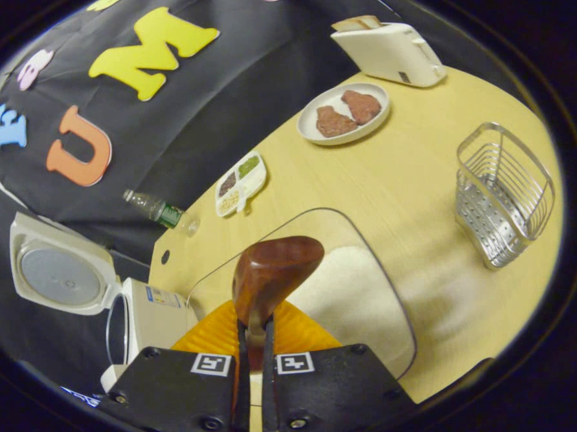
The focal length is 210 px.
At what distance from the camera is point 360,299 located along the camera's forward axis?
19.4 centimetres

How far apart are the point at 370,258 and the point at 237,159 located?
576mm

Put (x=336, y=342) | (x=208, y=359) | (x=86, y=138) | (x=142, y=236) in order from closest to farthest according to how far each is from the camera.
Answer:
(x=208, y=359)
(x=336, y=342)
(x=86, y=138)
(x=142, y=236)

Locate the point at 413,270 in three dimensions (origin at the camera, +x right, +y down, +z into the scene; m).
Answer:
(0.133, 0.063, 0.182)

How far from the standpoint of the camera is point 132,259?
28.10 inches

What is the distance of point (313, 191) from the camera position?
337 mm

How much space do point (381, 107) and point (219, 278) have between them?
469 mm

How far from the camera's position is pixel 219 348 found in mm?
73

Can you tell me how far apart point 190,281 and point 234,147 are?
475mm

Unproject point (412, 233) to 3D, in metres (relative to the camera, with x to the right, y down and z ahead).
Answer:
(0.141, 0.022, 0.203)

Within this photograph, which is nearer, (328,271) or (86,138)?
(328,271)

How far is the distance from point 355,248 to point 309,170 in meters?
0.193

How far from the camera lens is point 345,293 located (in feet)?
0.675

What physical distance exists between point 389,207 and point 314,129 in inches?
10.31

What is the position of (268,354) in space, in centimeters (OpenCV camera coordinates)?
(-0.5, 6.7, 7.0)

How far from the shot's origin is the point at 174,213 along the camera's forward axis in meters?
0.449

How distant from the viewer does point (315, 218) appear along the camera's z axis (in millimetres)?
306

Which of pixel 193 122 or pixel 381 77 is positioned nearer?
pixel 381 77

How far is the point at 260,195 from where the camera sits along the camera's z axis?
1.378 feet

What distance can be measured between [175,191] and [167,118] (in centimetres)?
30.3

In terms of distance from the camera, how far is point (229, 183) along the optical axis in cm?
50.9

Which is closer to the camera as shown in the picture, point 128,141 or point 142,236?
point 128,141

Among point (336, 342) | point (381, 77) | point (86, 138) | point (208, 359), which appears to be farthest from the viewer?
point (86, 138)
